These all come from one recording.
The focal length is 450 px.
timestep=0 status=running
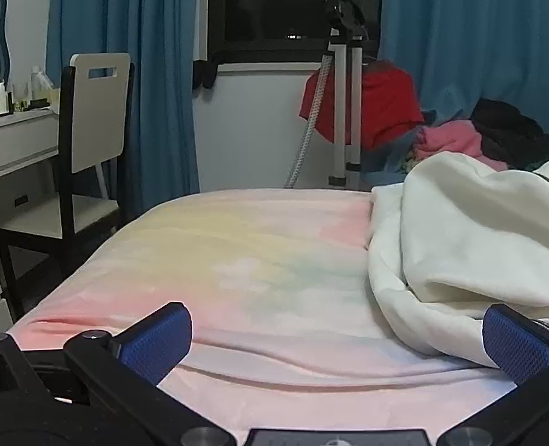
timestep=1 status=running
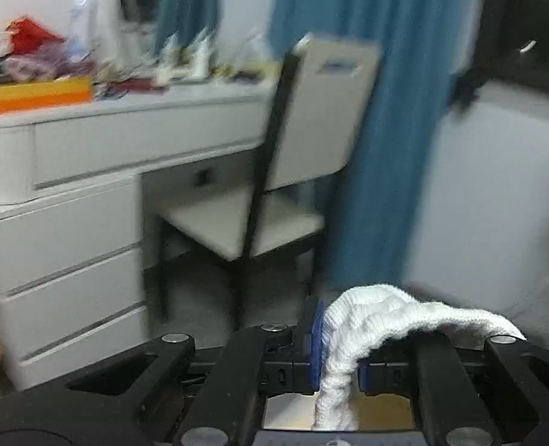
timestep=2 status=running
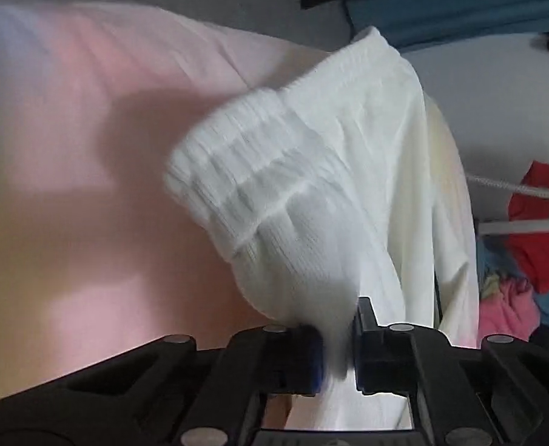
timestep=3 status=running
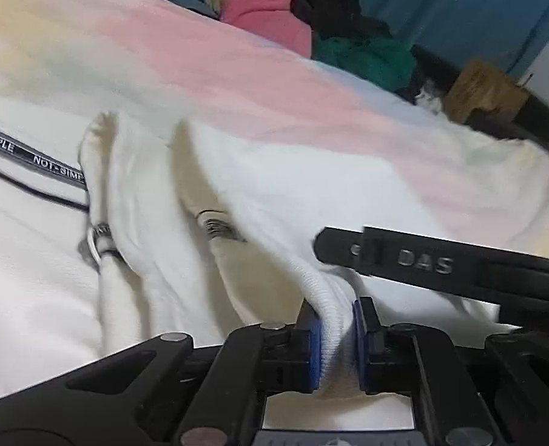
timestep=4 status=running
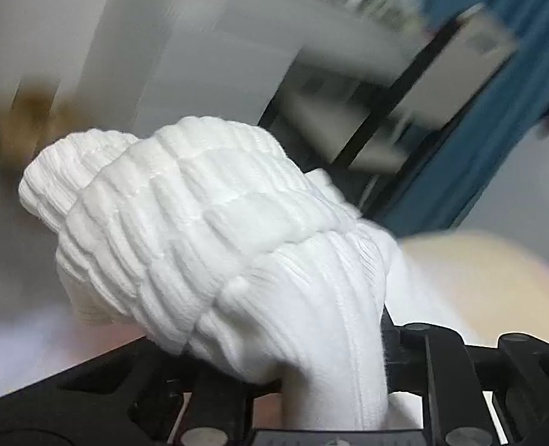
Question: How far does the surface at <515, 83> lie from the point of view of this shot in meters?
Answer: 1.53 meters

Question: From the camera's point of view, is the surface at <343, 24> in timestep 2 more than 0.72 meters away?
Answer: yes

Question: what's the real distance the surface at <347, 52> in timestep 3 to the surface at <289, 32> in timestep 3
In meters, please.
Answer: 0.20 meters

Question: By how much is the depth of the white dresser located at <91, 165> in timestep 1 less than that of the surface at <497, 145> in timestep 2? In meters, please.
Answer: 0.74 meters

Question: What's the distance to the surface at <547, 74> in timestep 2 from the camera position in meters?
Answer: 1.45 meters

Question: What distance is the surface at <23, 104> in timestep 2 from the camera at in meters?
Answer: 0.19 meters

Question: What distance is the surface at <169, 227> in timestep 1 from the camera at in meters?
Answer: 1.35 meters

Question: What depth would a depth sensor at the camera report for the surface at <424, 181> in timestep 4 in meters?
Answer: 1.84 meters

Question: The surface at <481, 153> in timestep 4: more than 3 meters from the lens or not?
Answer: no

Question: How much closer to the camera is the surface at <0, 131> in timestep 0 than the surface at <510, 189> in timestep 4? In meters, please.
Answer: 0.48 meters

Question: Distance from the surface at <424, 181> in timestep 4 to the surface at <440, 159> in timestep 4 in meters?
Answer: 0.12 meters

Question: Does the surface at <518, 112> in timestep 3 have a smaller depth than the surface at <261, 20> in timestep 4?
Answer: no

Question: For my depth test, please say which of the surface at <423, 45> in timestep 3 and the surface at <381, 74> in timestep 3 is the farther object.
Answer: the surface at <423, 45> in timestep 3

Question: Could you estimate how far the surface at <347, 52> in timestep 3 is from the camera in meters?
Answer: 1.37 meters

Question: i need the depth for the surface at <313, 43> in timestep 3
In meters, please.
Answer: 1.37 meters

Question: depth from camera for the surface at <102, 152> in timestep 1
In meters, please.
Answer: 0.89 meters

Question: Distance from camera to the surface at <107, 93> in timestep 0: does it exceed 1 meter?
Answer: yes

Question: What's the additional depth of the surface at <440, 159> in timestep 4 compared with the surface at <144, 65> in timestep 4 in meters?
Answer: 0.80 meters

